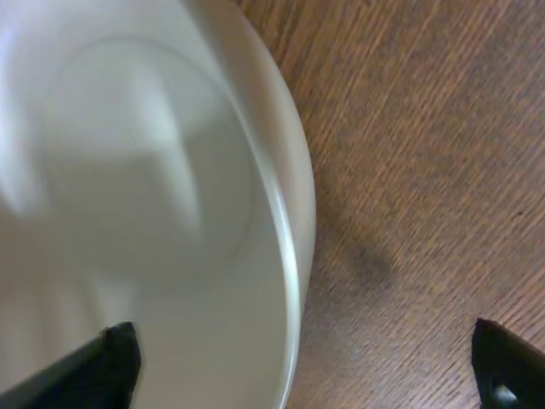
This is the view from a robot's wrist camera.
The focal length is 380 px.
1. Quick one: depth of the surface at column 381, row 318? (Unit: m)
Its depth is about 0.136 meters.
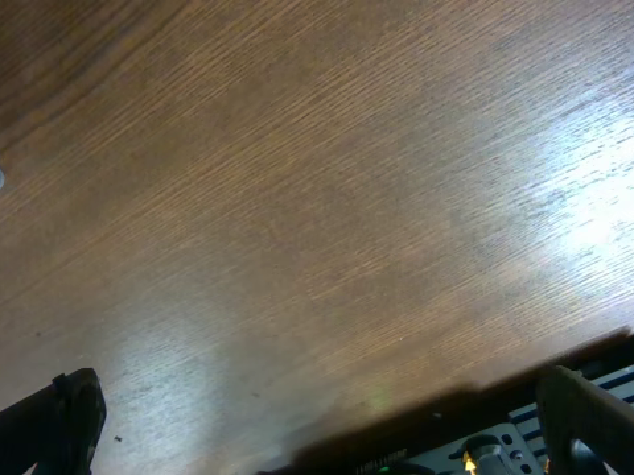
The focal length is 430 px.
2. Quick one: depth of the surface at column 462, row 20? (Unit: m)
Its depth is about 0.216 meters.
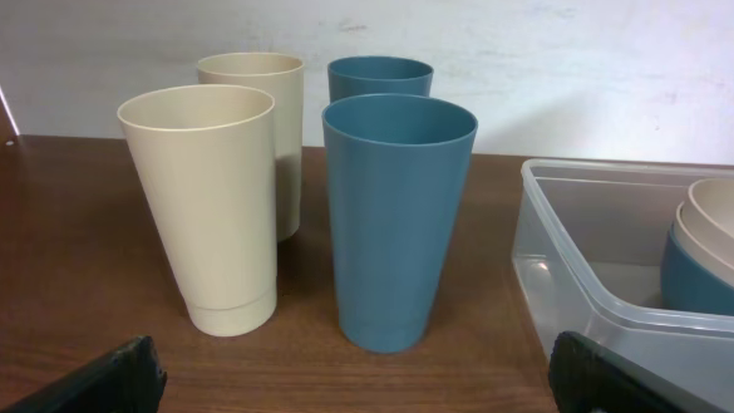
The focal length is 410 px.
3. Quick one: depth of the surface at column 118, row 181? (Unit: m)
Its depth is about 0.510 meters.
